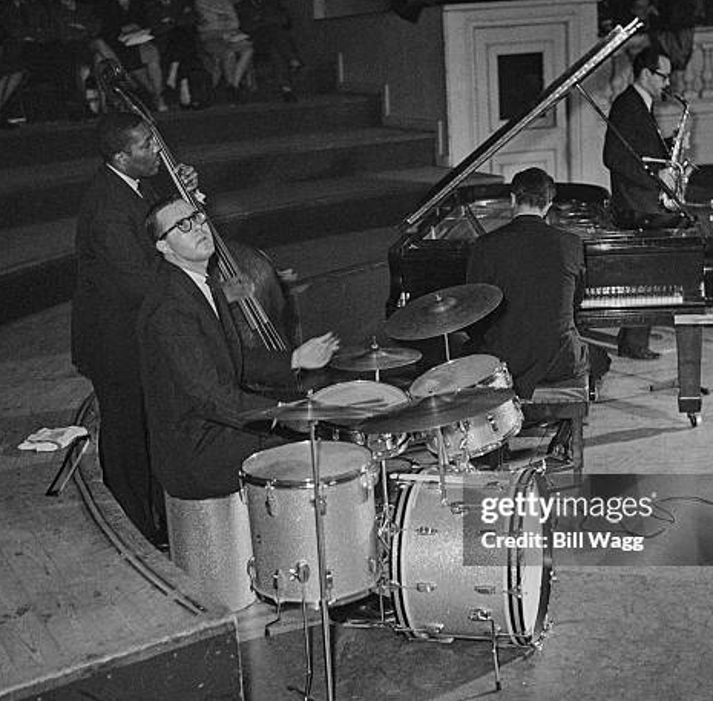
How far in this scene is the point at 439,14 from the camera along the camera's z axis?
1104 centimetres

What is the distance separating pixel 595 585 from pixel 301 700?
1.29 meters

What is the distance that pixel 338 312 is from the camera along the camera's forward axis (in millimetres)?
7716

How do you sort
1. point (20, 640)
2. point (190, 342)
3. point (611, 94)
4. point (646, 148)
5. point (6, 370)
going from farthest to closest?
point (611, 94)
point (646, 148)
point (6, 370)
point (190, 342)
point (20, 640)

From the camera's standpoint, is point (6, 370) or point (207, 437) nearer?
point (207, 437)

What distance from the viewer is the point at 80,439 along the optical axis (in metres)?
5.05

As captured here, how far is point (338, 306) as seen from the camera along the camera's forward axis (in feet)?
25.3

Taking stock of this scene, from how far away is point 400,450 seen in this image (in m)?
4.72

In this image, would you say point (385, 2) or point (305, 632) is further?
point (385, 2)

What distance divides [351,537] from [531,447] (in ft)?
8.03

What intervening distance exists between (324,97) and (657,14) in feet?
9.31

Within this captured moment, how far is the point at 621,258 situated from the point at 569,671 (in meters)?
2.61

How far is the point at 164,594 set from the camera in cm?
381

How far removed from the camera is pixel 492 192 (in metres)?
7.69

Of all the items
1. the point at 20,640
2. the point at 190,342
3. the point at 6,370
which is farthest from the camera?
the point at 6,370

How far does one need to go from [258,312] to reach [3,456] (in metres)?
1.20

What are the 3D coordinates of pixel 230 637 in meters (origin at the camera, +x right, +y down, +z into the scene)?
(-0.32, 0.73, 3.64)

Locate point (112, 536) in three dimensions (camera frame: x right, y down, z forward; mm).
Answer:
(-732, 557, 4279)

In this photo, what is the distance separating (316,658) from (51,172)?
199 inches

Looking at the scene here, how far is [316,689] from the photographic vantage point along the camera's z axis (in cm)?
434

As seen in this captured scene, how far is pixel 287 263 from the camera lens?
8.19 metres

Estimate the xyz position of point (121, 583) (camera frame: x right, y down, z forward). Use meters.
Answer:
(-0.64, 0.64, 3.91)

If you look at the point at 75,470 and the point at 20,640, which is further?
the point at 75,470
